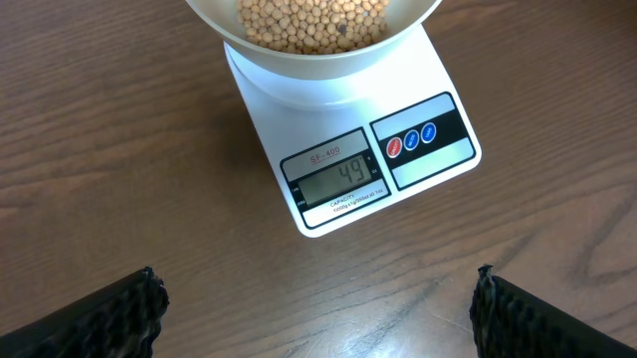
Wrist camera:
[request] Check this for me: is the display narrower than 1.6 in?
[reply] Yes.
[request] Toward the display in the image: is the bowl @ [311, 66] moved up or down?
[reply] down
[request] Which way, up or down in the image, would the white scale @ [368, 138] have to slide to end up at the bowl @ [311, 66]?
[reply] up
